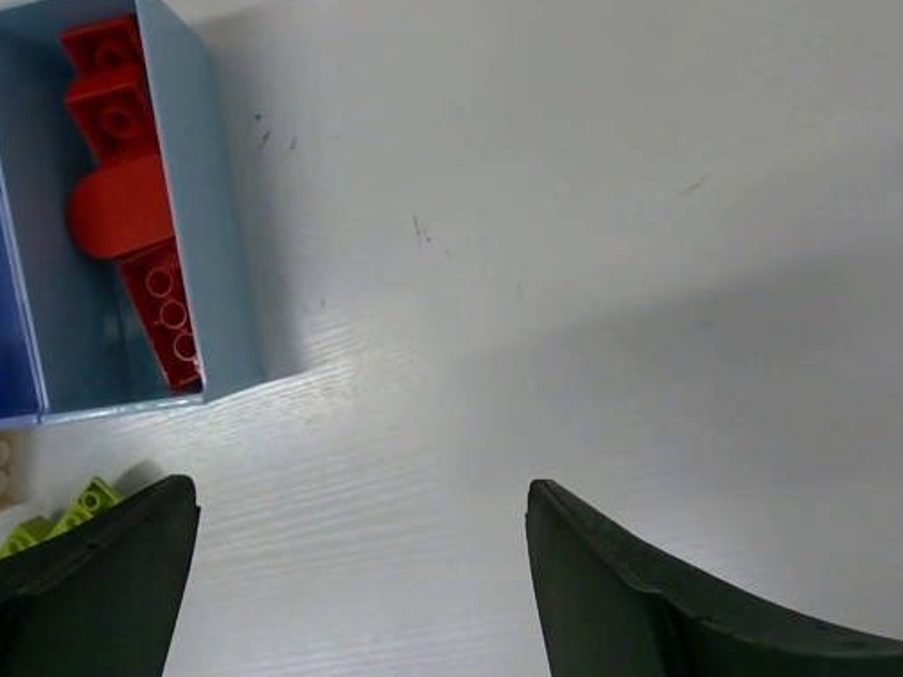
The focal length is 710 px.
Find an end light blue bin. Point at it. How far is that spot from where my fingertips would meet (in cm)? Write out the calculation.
Where the fingertips would meet: at (357, 493), depth: about 14.9 cm
End light blue bin: at (96, 363), depth: about 32.9 cm
Ahead = object depth - fingertip depth = 32.9 - 14.9 = 18.0 cm
Right of the fingertips: about -13.0 cm
Down from the fingertips: about -3.7 cm
Distance = sqrt(ahead^2 + right^2 + down^2) = sqrt(18.0^2 + (-13.0)^2 + (-3.7)^2) = 22.5 cm
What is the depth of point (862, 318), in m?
0.303
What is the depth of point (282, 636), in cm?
36.6
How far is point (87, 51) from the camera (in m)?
0.296
